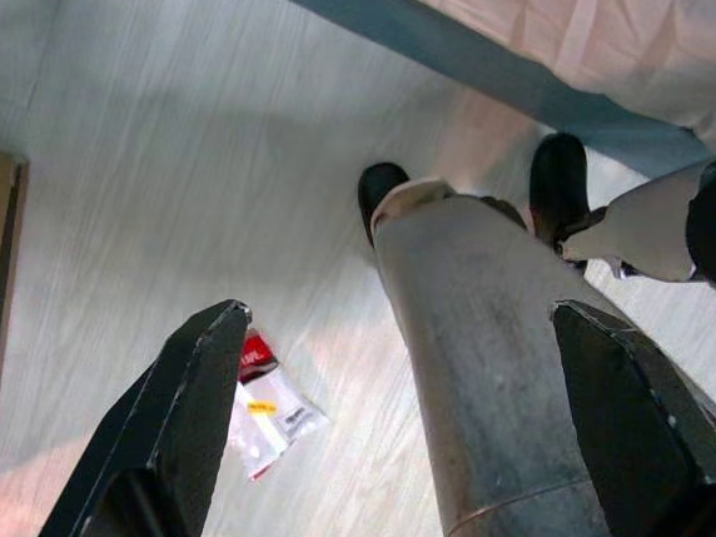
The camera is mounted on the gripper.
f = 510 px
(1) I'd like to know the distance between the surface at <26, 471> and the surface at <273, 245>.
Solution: 453 mm
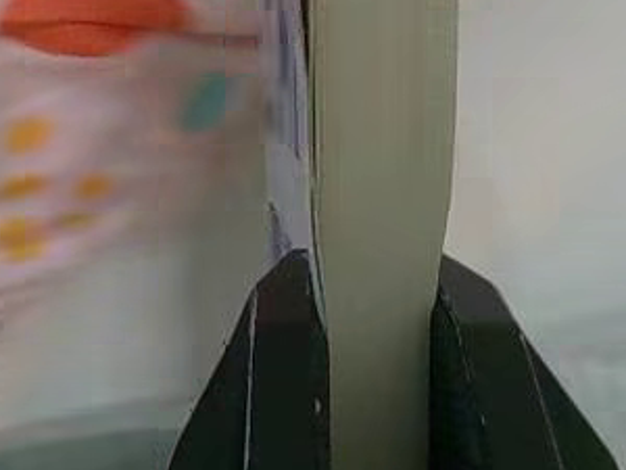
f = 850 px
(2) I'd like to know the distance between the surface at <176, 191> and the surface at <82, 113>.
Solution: 50 mm
